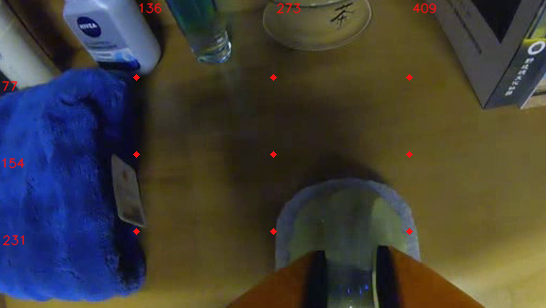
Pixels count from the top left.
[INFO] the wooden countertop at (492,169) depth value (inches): 7.9
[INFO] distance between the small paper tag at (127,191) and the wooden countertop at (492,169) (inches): 9.5
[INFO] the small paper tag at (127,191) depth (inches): 8.4
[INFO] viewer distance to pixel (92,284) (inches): 6.4
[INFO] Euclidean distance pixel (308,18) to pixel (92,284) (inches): 9.6
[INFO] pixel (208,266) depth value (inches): 8.1
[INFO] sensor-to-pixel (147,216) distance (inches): 9.1
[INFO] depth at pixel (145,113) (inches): 10.8
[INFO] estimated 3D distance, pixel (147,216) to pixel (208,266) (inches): 2.3
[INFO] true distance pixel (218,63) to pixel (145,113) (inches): 3.1
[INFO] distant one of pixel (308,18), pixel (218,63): pixel (218,63)
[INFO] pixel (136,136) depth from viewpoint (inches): 10.2
